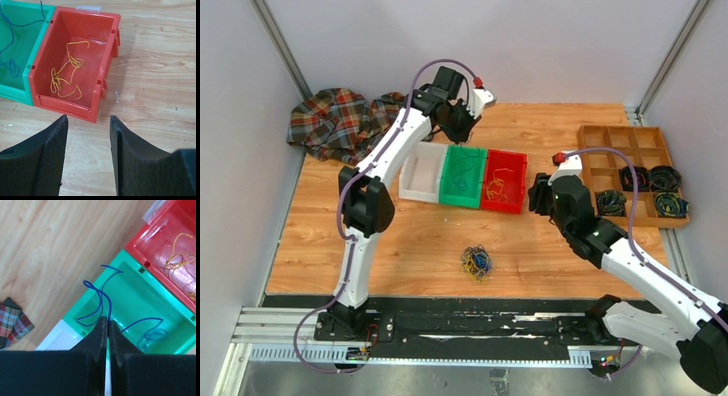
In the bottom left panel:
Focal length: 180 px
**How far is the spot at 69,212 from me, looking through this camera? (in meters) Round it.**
0.29 m.

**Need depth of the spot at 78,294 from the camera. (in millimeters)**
311 mm.

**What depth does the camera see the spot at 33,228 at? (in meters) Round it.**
0.30 m.

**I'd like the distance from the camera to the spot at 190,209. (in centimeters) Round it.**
24 cm.

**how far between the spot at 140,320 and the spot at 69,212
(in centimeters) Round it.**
21 cm.

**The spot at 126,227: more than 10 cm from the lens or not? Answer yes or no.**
Yes.

